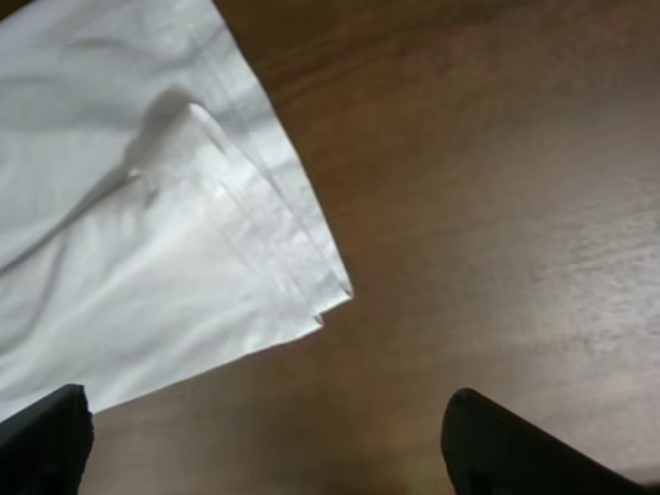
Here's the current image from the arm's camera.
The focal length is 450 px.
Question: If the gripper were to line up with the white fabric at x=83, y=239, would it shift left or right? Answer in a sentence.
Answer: Relative to the gripper, the white fabric at x=83, y=239 is on the left.

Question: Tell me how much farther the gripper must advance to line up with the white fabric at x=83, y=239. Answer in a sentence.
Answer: The approach depth from the fingertips to the white fabric at x=83, y=239 is about 20.7 cm.

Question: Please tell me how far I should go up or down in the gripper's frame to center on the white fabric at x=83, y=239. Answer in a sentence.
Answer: The up/down move of the end effector in its own frame that lines it up with the white fabric at x=83, y=239 is 5.2 cm down.

